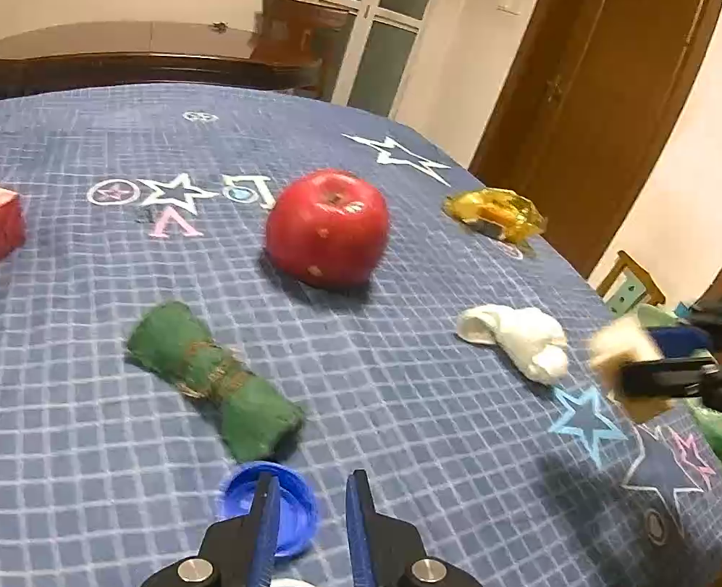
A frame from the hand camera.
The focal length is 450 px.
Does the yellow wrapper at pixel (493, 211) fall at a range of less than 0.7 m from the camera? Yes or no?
Yes
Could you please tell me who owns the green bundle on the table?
Sorry, the photo can't tell me.
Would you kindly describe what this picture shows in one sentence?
A gripper's dark jaws reach over a blue checked cloth holding a red apple, a tied green bundle, a blue cap, a crumpled white item and a shiny yellow wrapper, with a wooden door in the background.
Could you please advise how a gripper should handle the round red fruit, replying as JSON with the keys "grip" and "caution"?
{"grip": "Open the jaws wide and close them gently around opposite sides of the fruit.", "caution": "Avoid squeezing hard, as it could bruise or roll away."}
